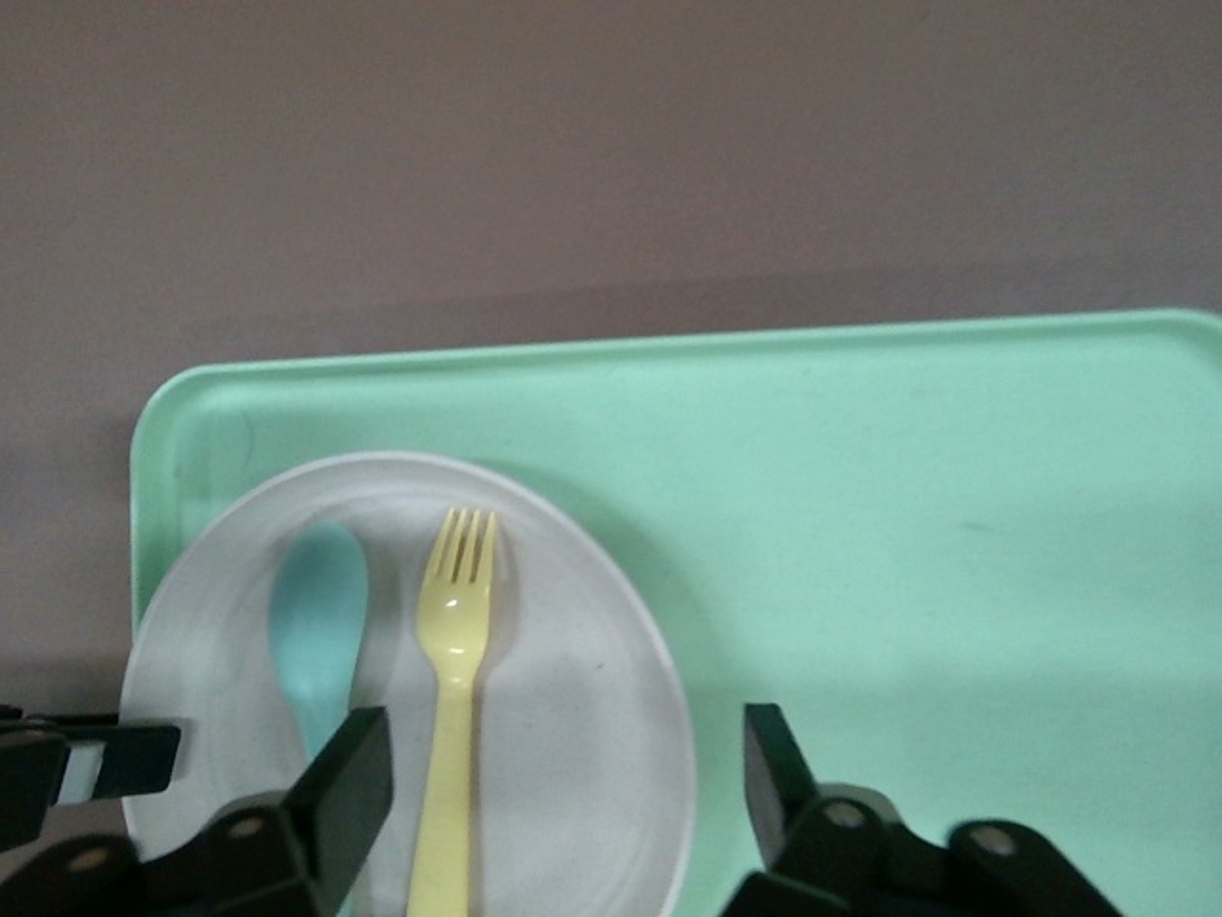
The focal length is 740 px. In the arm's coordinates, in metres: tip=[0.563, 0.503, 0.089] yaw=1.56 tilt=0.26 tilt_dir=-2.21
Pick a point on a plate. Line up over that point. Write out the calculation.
Plate: pixel (587, 749)
Spot straight below the gripper: (629, 654)
Error right in the picture ≈ -0.016 m
Error up in the picture ≈ -0.033 m
Picture right, in the arm's axes = (cos(yaw), sin(yaw)) = (cos(1.56), sin(1.56)) = (0.011, 1.000)
Picture up, in the arm's axes = (-sin(yaw), cos(yaw)) = (-1.000, 0.011)
Move = error right × picture right + error up × picture up = -0.016 × (0.011, 1.000) + (-0.033) × (-1.000, 0.011) = (0.033, -0.016) m
New position = tip + move = (0.563, 0.503) + (0.033, -0.016) = (0.596, 0.487) m
Distance to move = √(0.033² + (-0.016)²) = 0.037 m
Lined up before the move (within 0.02 m)? 0.037 ≥ 0.02, so no
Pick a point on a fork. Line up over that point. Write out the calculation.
Fork: pixel (455, 591)
Spot straight below the gripper: (629, 654)
Error right in the picture ≈ -0.058 m
Error up in the picture ≈ 0.019 m
Picture right, in the arm's axes = (cos(yaw), sin(yaw)) = (cos(1.56), sin(1.56)) = (0.011, 1.000)
Picture up, in the arm's axes = (-sin(yaw), cos(yaw)) = (-1.000, 0.011)
Move = error right × picture right + error up × picture up = -0.058 × (0.011, 1.000) + 0.019 × (-1.000, 0.011) = (-0.020, -0.058) m
New position = tip + move = (0.563, 0.503) + (-0.020, -0.058) = (0.543, 0.445) m
Distance to move = √((-0.020)² + (-0.058)²) = 0.061 m
Lined up before the move (within 0.02 m)? 0.061 ≥ 0.02, so no
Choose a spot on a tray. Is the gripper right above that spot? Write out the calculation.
Tray: pixel (936, 539)
Spot straight below the gripper: (629, 654)
Error right in the picture ≈ 0.097 m
Error up in the picture ≈ 0.036 m
Picture right, in the arm's axes = (cos(yaw), sin(yaw)) = (cos(1.56), sin(1.56)) = (0.011, 1.000)
Picture up, in the arm's axes = (-sin(yaw), cos(yaw)) = (-1.000, 0.011)
Move = error right × picture right + error up × picture up = 0.097 × (0.011, 1.000) + 0.036 × (-1.000, 0.011) = (-0.035, 0.097) m
New position = tip + move = (0.563, 0.503) + (-0.035, 0.097) = (0.528, 0.600) m
Distance to move = √((-0.035)² + 0.097²) = 0.103 m
Lined up (within 0.02 m)? 0.103 ≥ 0.02, so no
